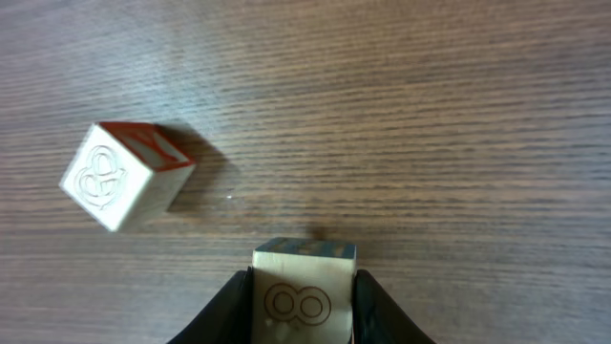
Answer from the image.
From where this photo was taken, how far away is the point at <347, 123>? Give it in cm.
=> 12.2
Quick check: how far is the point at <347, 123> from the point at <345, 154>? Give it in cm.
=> 1.2
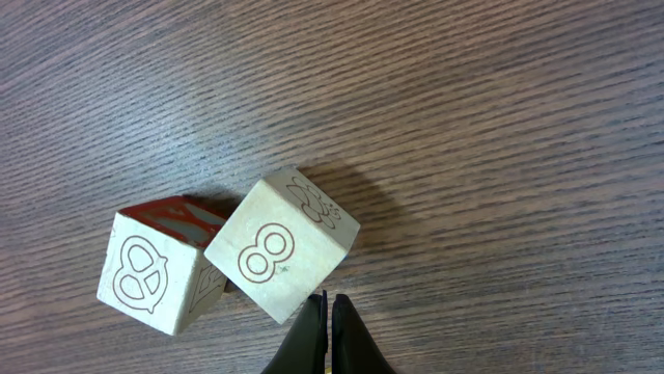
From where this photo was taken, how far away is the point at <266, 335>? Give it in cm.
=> 12.9
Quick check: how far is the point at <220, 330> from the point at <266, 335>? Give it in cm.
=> 1.9
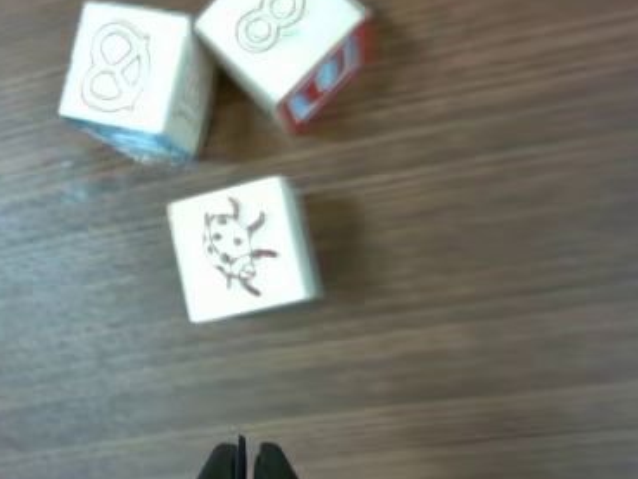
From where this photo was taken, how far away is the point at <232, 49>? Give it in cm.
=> 13.7
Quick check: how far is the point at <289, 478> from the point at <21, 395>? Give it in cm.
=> 12.7
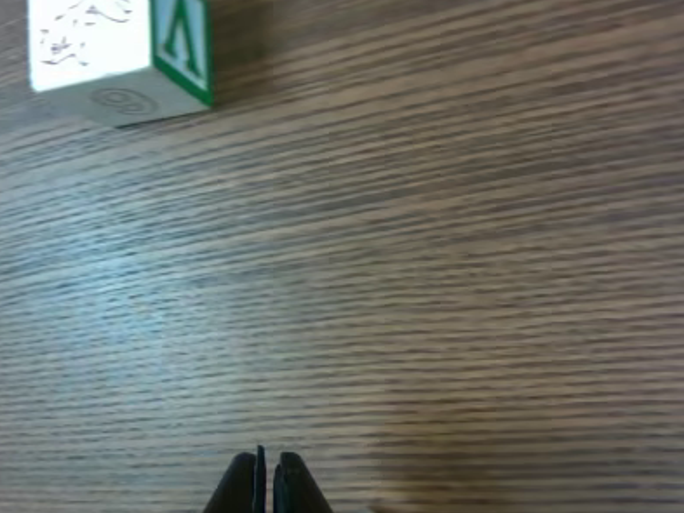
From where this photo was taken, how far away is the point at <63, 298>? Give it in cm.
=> 14.5
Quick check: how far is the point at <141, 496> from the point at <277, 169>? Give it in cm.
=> 8.9
